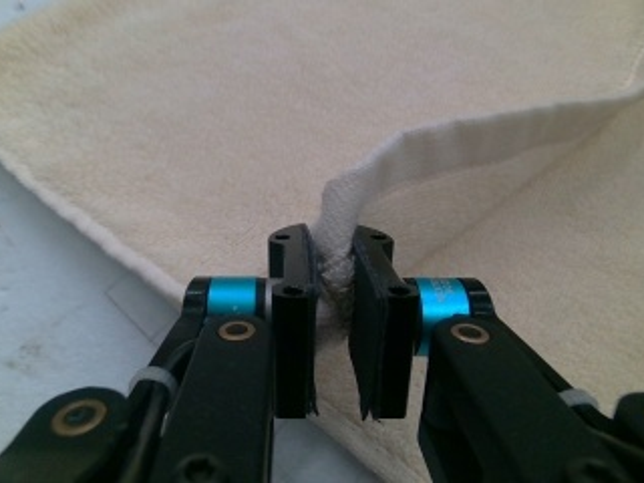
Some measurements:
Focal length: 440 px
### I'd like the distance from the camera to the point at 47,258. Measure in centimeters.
The point at 47,258 sits about 14.4 centimeters away.

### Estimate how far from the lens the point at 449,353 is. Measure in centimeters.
The camera is 6.9 centimeters from the point at 449,353.

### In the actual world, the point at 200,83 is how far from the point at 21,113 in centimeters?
The distance is about 7.6 centimeters.

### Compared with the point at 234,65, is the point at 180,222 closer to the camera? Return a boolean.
true

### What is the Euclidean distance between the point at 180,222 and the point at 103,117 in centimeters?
Looks like 6.6 centimeters.

